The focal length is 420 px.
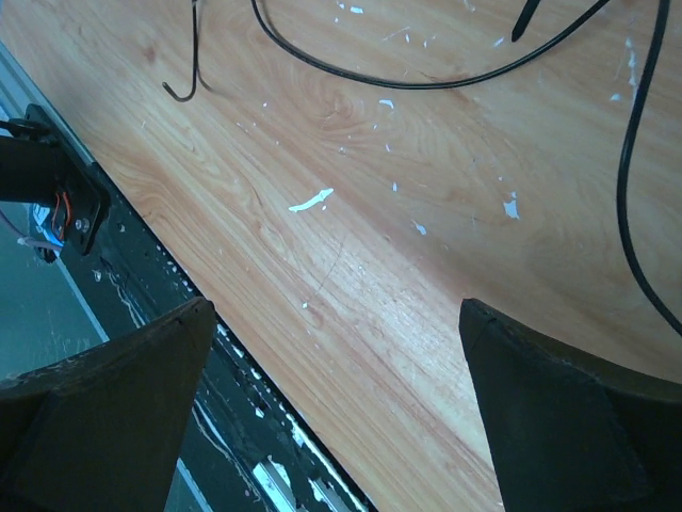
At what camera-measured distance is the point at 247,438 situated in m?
0.285

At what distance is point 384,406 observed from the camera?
221mm

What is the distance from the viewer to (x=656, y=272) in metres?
0.154

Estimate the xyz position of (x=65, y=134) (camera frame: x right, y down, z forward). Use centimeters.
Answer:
(-28.4, -12.3, 42.7)

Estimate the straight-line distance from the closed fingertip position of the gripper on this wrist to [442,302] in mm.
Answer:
77

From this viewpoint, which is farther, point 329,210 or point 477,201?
point 329,210

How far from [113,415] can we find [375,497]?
18.5 cm

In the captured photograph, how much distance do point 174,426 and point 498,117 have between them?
17.4 centimetres

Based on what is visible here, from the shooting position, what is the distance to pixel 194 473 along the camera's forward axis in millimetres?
318

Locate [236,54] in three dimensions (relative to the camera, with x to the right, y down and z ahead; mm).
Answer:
(-69, -133, 277)

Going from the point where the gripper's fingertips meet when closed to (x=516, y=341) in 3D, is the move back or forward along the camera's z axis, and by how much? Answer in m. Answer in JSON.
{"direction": "back", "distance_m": 0.046}

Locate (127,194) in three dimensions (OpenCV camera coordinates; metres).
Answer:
(-0.183, -0.051, 0.359)

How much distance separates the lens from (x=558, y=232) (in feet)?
0.563

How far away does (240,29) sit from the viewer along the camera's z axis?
0.275 m

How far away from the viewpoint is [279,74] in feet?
0.841

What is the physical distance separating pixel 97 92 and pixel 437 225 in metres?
0.356

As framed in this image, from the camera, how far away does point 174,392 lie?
0.116 m

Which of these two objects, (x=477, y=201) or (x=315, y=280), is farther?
(x=315, y=280)

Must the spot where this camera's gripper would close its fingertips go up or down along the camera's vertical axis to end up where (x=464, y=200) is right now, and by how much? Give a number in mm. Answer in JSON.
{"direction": "up", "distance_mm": 44}

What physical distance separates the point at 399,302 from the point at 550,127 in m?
0.106

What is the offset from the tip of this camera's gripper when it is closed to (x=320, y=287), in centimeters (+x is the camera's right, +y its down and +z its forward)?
(-0.4, 0.0, 9.4)

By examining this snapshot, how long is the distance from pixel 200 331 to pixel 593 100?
0.568 feet

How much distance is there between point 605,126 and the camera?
16.1 centimetres

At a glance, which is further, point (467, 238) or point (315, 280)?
point (315, 280)

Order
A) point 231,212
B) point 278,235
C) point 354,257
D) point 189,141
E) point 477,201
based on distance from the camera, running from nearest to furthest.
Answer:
1. point 477,201
2. point 354,257
3. point 278,235
4. point 231,212
5. point 189,141

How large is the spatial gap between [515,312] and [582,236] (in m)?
0.042

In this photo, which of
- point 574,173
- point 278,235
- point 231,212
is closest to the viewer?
point 574,173
